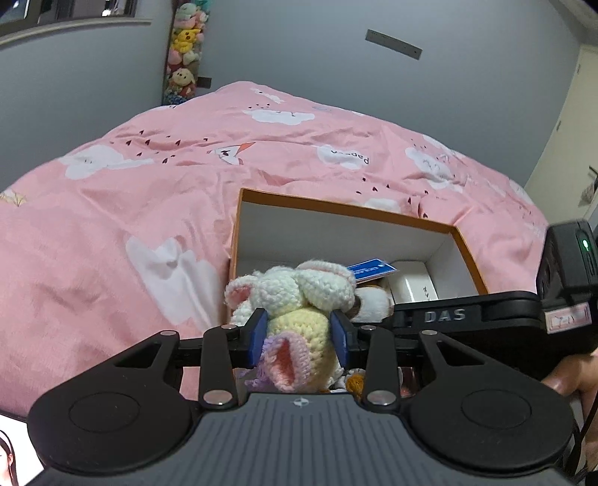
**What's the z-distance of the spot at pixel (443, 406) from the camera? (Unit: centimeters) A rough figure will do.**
5

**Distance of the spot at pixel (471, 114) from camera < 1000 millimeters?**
no

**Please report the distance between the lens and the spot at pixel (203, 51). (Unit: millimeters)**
1681

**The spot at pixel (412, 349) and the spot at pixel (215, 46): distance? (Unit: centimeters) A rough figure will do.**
235

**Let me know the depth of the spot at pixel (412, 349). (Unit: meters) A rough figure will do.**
0.09

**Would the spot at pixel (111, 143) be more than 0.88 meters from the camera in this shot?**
no

